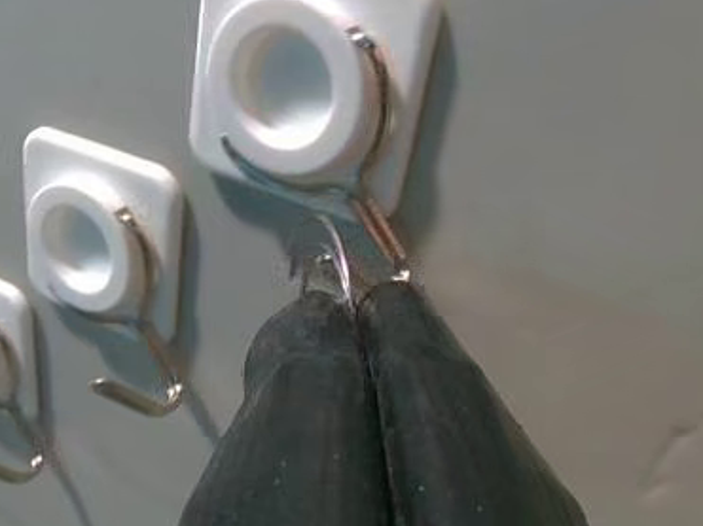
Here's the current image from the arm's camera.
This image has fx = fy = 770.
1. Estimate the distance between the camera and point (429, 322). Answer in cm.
8.9 cm or so.
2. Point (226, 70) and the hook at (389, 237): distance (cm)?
Looks like 3.7 cm.
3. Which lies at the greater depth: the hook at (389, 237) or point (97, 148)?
Probably point (97, 148).
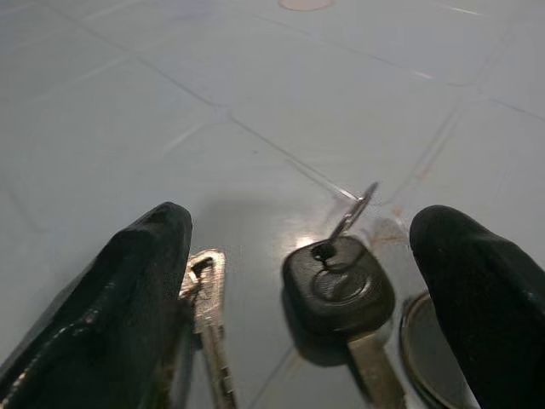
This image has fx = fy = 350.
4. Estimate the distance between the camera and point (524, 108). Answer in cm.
17.3 cm or so.
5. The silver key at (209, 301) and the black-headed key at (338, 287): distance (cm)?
Looks like 4.1 cm.
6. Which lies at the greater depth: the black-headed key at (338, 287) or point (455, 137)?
Probably point (455, 137).
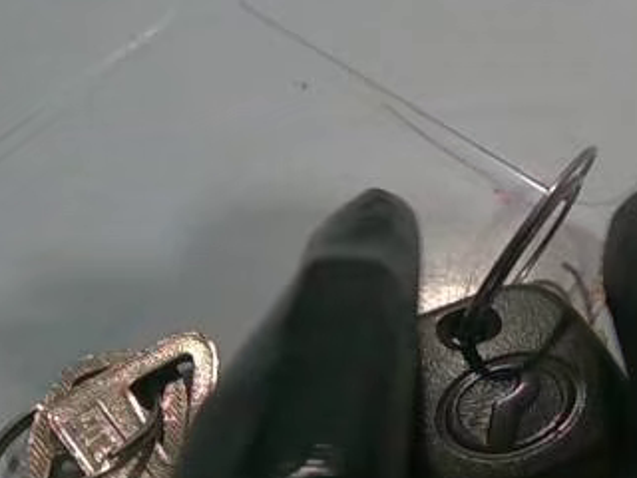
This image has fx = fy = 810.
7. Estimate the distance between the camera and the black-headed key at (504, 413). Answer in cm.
8.9 cm or so.
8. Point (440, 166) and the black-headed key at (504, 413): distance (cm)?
Looks like 5.7 cm.
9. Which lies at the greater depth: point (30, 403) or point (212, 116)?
Probably point (212, 116).
